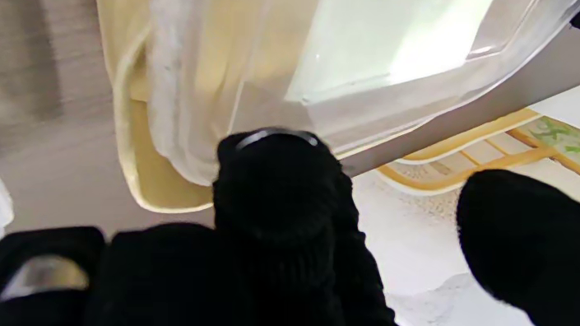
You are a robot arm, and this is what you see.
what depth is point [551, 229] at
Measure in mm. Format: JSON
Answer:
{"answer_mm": 71}
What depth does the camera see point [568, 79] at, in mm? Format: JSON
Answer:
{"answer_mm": 568}
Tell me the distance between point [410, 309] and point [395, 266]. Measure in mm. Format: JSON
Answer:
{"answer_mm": 38}
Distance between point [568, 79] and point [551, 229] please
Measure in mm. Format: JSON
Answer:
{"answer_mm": 586}
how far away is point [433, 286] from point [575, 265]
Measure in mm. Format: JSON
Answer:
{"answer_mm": 347}
